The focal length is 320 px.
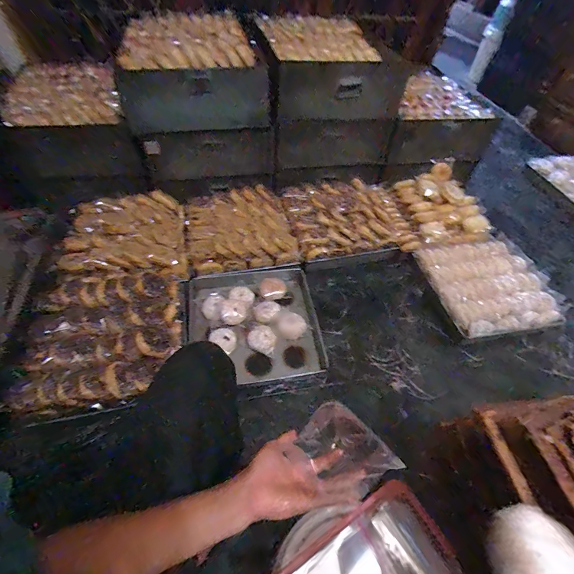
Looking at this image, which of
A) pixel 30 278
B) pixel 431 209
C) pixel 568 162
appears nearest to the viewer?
pixel 30 278

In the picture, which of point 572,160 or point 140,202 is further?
point 572,160

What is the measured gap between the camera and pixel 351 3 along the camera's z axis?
1.45 metres

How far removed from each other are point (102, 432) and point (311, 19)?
1726mm

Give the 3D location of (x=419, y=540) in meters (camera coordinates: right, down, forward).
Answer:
(0.216, 0.415, 0.524)

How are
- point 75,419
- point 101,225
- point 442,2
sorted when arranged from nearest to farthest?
point 75,419
point 101,225
point 442,2

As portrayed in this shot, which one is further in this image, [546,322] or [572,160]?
[572,160]

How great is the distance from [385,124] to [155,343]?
1292mm

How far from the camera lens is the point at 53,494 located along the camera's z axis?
2.572 ft

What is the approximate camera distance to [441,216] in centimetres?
132.1

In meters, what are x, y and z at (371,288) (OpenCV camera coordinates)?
(0.333, 0.008, 1.259)

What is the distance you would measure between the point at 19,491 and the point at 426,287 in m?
1.34

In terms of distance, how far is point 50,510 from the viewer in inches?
30.61

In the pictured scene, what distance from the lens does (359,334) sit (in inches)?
44.35

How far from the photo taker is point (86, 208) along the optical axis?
125.9 cm

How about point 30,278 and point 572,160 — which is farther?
point 572,160

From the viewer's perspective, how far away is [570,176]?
172.5 cm

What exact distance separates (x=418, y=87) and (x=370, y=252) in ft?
3.54

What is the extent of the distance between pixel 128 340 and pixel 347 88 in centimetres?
118.9

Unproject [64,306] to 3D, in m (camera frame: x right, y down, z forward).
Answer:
(-0.664, 0.058, 0.956)

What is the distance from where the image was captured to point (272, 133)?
133.5cm

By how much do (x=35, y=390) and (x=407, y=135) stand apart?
163.2 cm

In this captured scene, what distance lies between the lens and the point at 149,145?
1137mm
